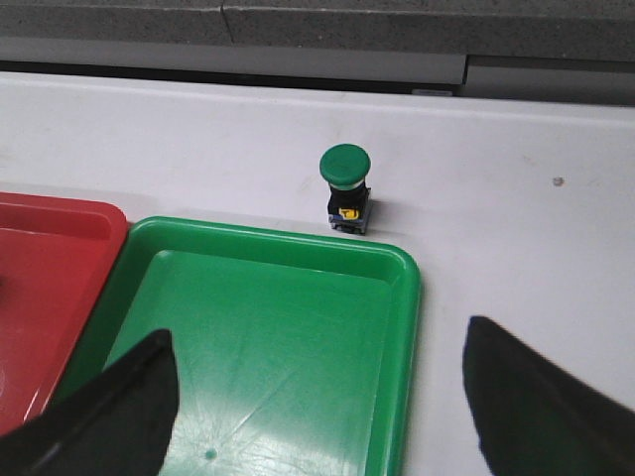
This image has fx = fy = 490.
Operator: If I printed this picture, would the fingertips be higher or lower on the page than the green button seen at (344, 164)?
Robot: The fingertips are lower in the picture.
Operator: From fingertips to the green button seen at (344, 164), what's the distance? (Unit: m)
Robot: Close to 0.259 meters.
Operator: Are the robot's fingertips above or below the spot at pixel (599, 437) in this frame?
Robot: The robot's fingertips appear above the spot at pixel (599, 437) in the frame.
